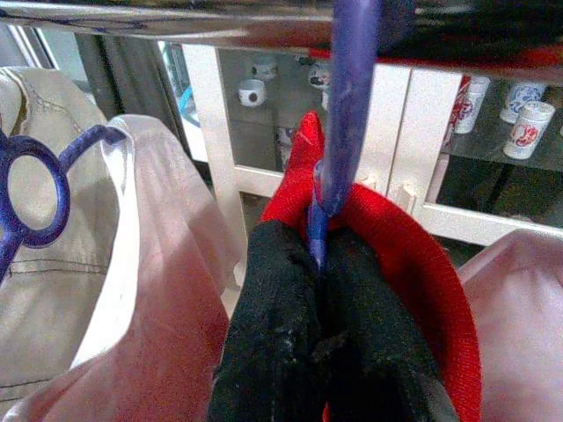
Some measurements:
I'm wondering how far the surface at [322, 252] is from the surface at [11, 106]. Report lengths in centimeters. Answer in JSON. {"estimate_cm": 32}
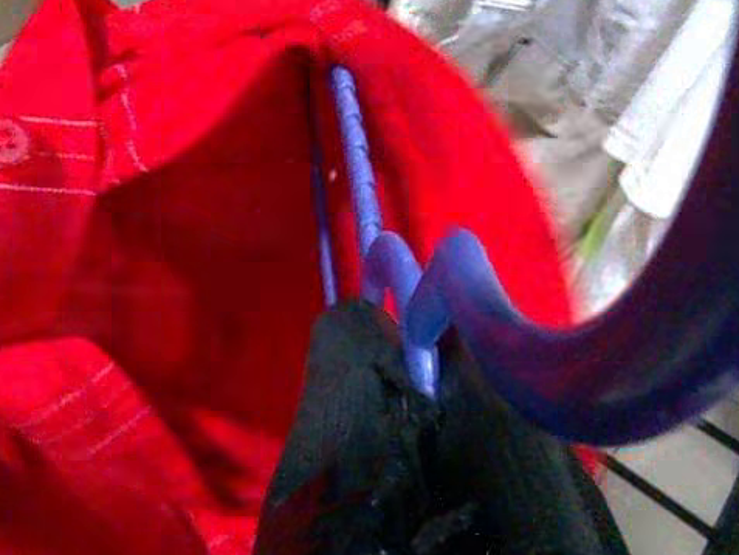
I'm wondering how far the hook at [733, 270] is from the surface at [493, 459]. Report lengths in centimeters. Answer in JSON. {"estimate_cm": 3}
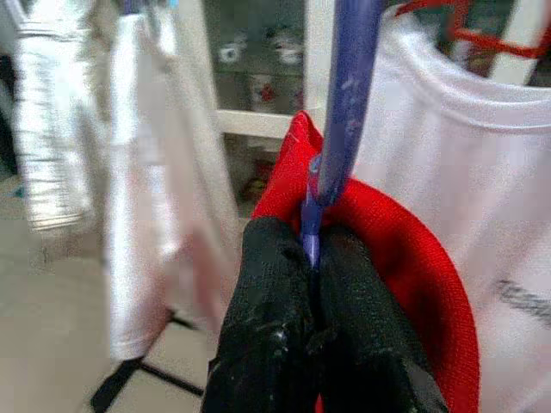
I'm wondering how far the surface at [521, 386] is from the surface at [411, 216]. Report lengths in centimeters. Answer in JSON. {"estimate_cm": 32}
